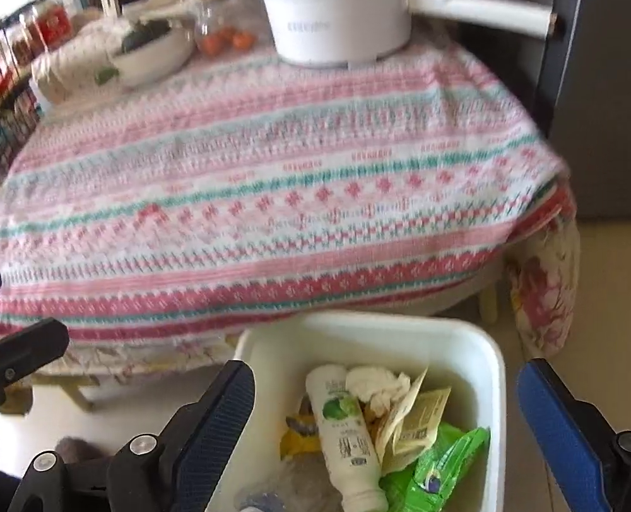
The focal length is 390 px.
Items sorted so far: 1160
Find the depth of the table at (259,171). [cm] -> 39.6 cm.
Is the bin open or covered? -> The bin is open.
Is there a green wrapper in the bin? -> Yes, there is a green wrapper in the bin.
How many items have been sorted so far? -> 1160 items have been sorted so far.
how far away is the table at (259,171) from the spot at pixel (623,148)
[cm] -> 55.3 cm.
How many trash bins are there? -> There is one trash bin.
